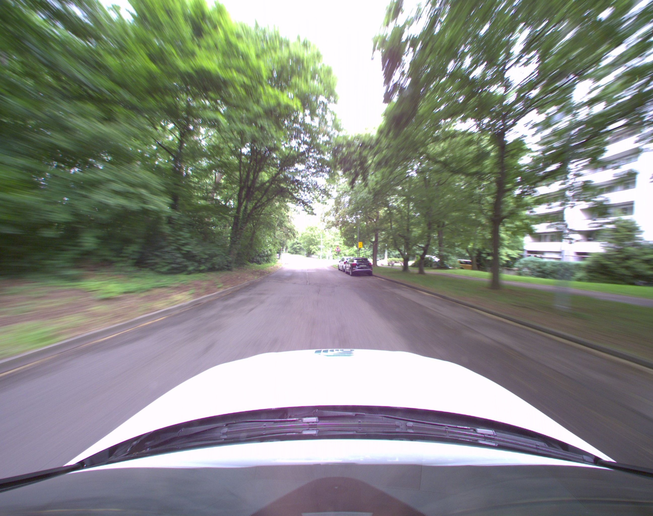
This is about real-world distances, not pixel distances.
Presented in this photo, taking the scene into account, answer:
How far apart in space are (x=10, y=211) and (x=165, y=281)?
4123mm

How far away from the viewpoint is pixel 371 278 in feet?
56.9

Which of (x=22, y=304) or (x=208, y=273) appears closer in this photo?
(x=22, y=304)

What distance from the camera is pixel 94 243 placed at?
7.03 m

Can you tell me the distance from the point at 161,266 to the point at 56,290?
3.87m

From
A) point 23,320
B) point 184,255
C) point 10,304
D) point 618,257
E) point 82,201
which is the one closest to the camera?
point 23,320

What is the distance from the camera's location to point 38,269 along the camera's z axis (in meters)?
7.14

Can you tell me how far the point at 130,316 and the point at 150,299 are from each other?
175cm

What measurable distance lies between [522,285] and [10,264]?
21.8m

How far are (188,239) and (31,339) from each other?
294 inches

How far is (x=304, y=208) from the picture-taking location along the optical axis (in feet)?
69.5

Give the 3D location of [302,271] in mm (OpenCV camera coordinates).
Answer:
(-2889, 1508, 24511)

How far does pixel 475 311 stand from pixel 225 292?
9.32 meters

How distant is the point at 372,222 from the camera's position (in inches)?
1262

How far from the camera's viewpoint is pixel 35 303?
16.7 feet

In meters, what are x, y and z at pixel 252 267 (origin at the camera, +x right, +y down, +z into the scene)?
(-7.74, 1.07, 23.95)

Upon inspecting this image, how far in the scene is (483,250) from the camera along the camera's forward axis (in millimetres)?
37039

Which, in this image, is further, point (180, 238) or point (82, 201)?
point (180, 238)

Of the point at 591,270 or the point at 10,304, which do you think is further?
the point at 591,270

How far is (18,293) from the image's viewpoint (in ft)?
17.5

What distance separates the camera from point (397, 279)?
15590mm

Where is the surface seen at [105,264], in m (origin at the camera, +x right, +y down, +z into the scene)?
(-7.25, 0.24, 7.85)

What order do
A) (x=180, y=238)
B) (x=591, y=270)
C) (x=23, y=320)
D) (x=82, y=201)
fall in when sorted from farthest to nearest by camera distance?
(x=591, y=270)
(x=180, y=238)
(x=82, y=201)
(x=23, y=320)
